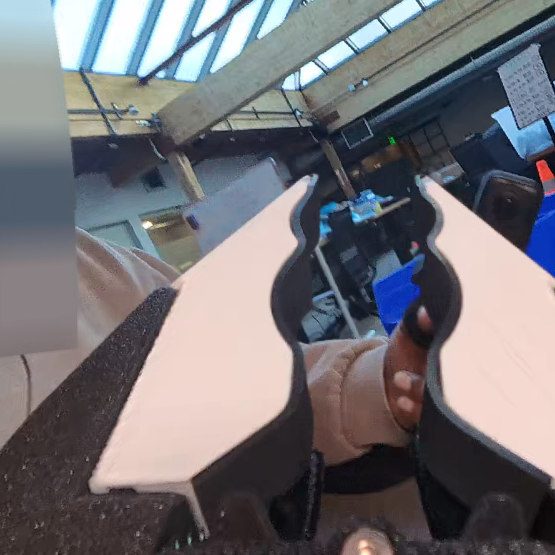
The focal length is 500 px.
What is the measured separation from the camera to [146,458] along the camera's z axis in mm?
72

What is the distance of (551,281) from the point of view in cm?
8.8

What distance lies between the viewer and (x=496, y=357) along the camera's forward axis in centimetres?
7.6

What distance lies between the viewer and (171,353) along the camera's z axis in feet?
0.28

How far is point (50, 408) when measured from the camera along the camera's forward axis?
8.1cm
